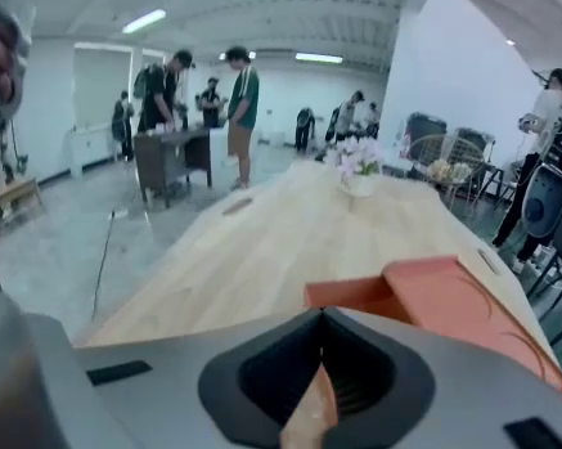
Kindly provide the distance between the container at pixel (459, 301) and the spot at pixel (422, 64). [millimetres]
3409 mm
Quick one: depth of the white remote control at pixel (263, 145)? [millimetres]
This image doesn't seem to have a white remote control in it.
